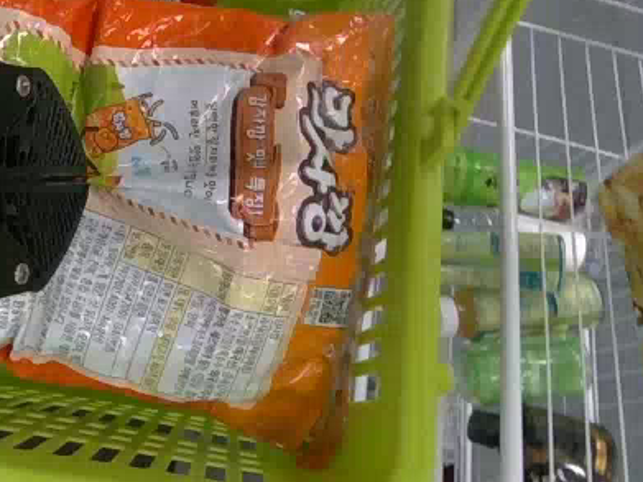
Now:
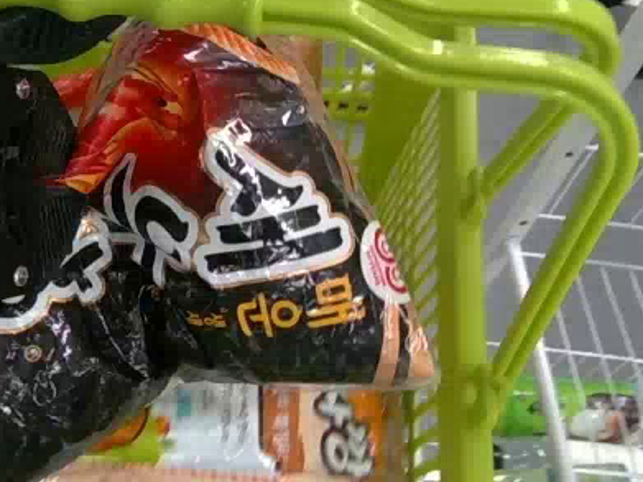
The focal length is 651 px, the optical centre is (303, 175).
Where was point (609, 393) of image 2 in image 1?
[564, 178]
